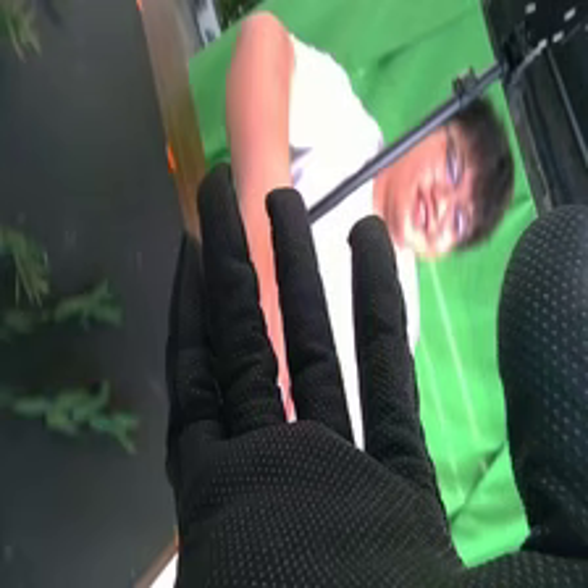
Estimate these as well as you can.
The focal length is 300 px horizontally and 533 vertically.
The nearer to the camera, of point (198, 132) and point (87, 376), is point (87, 376).
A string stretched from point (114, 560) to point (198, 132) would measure 16.8in.
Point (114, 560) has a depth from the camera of 8.2in.
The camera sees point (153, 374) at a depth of 11.3in.
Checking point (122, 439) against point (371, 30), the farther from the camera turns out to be point (371, 30).
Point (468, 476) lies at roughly 46.2in from the camera.
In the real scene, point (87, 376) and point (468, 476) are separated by 52.2in, point to point.
